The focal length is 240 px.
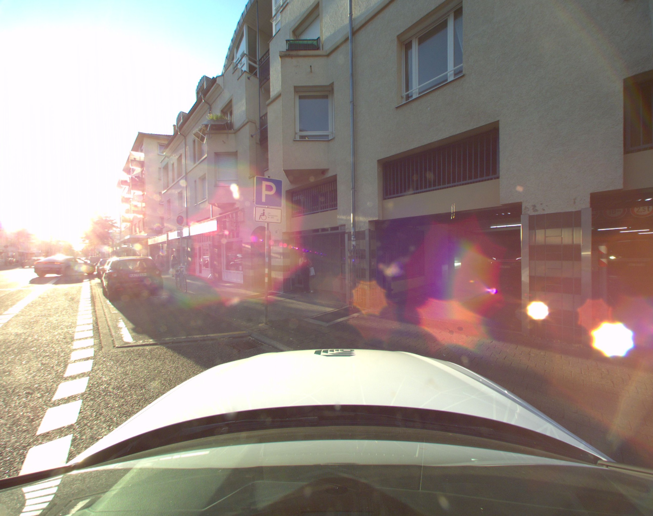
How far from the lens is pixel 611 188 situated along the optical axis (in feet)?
11.5

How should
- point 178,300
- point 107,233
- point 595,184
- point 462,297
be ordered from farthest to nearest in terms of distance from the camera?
1. point 107,233
2. point 178,300
3. point 462,297
4. point 595,184

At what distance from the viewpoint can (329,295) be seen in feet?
27.6

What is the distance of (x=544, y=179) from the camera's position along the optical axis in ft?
13.1

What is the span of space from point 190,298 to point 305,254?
4.44 m

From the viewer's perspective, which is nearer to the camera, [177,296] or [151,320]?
[151,320]

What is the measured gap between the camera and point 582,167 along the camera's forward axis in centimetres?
369

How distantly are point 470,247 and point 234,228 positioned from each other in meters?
12.3

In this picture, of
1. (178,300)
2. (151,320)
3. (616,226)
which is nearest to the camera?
(151,320)

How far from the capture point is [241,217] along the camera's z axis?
11575 millimetres

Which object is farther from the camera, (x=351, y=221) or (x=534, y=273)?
(x=351, y=221)

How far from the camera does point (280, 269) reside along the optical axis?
9.44 metres

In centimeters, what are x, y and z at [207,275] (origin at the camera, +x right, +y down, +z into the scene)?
(-796, 121, 1579)

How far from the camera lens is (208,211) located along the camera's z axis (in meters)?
14.5

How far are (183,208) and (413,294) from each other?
1775 cm

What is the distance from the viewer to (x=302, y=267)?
9.27 m

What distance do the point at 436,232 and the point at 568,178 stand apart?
6.25 metres

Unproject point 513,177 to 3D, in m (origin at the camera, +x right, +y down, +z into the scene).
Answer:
(3.19, -1.37, 4.28)

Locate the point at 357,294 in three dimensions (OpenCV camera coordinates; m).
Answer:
(0.72, 1.03, 6.73)

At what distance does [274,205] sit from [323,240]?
15.1 ft

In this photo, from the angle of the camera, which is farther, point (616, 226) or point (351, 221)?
point (616, 226)

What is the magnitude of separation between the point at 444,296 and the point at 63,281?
22.5 metres

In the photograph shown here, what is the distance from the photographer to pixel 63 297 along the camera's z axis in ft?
31.6
